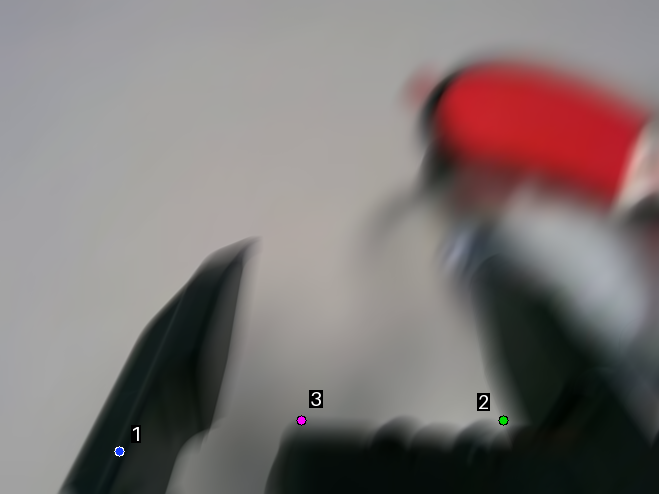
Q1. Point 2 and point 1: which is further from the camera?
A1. point 2

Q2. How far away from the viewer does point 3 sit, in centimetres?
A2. 21.0

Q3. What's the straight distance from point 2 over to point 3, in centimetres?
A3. 10.5

